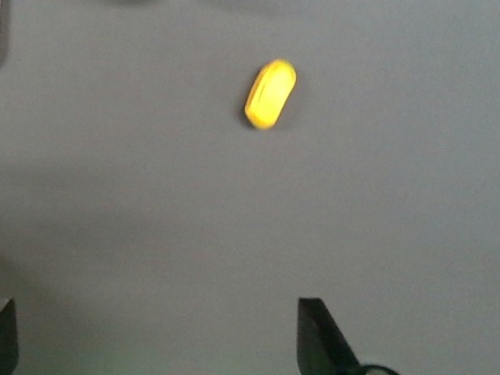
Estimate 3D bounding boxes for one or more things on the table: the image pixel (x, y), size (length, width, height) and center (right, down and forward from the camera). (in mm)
- yellow plastic object: [270, 92]; [80, 40, 47]; [21, -113, 568] mm

